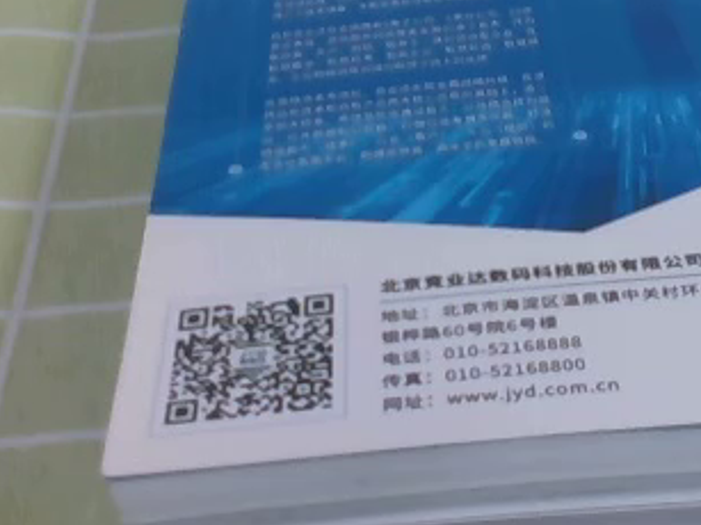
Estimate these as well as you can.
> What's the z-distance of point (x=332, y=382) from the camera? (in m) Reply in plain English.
Seen from the camera, point (x=332, y=382) lies at a depth of 0.221 m.
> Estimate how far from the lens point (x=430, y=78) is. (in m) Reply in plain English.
The camera sees point (x=430, y=78) at a depth of 0.281 m.
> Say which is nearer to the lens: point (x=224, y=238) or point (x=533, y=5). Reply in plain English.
Looking at point (x=224, y=238) and point (x=533, y=5), the camera sits closer to point (x=224, y=238).
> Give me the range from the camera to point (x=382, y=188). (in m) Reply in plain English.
Relative to the camera, point (x=382, y=188) sits at a depth of 0.256 m.
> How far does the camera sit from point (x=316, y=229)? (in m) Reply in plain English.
In camera coordinates, point (x=316, y=229) has a depth of 0.250 m.
